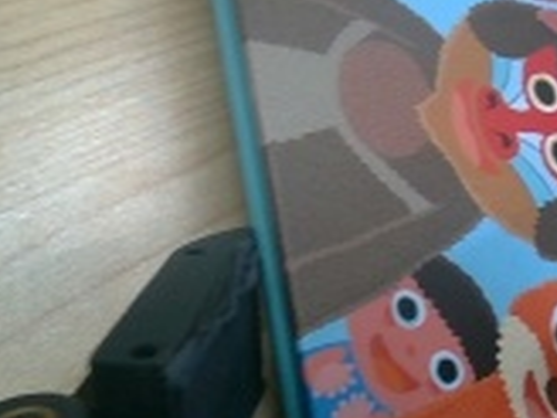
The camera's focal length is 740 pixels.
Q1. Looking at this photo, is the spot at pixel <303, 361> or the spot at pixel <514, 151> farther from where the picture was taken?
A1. the spot at pixel <514, 151>

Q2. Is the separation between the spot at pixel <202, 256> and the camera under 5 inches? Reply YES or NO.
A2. YES

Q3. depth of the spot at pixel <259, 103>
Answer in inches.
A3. 4 inches

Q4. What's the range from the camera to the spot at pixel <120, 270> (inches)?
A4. 4 inches

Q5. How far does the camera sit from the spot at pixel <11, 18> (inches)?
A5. 4 inches

